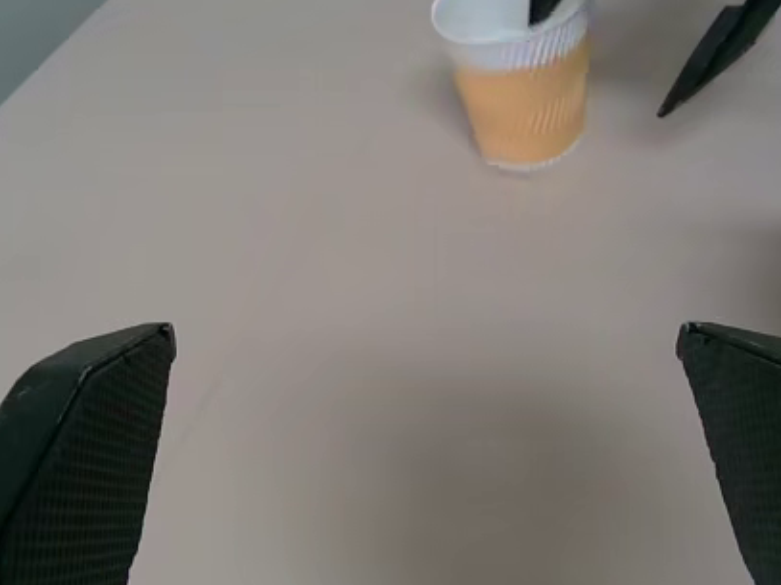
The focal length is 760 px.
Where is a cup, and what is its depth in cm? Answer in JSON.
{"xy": [522, 75], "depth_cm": 34.7}
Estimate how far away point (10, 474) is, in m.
0.06
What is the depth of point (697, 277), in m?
0.32
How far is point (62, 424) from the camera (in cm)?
6.9
